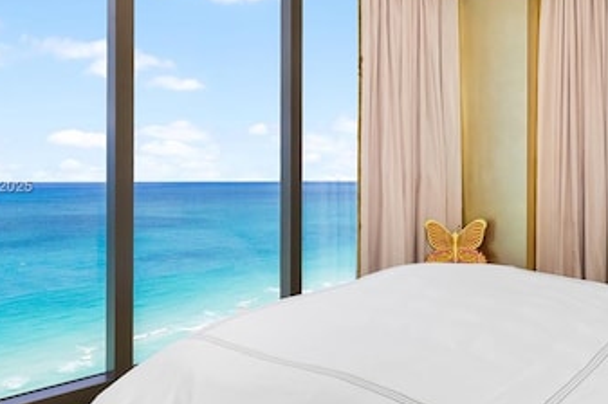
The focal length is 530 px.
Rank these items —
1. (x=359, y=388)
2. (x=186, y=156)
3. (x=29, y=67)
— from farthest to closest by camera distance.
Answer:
(x=186, y=156), (x=29, y=67), (x=359, y=388)

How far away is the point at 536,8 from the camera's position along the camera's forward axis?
3.75 metres

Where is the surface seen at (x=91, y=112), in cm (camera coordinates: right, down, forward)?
(-168, -73, 454)

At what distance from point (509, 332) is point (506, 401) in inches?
17.3

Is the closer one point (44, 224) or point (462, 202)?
point (462, 202)

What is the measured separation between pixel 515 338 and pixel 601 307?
57 cm

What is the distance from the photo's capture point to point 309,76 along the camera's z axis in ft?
12.8

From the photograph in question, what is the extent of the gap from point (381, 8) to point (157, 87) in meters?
2.79

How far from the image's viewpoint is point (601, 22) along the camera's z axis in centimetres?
340

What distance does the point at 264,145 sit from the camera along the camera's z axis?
5701 millimetres

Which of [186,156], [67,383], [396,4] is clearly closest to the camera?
[67,383]

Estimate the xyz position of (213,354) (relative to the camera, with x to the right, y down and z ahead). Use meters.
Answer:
(-0.23, 0.40, 1.46)

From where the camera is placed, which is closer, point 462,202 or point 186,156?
point 462,202

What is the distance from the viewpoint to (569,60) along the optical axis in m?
3.57

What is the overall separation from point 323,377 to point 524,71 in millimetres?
3273

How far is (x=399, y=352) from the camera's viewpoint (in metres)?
1.33

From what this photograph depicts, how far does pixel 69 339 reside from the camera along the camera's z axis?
4381 millimetres

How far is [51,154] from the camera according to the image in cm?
443

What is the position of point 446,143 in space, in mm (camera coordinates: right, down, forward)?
(1126, -458, 3992)

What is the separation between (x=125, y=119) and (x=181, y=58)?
10.7 ft

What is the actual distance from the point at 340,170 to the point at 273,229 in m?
1.66

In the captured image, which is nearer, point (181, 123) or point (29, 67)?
point (29, 67)

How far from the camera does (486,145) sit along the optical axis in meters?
4.00
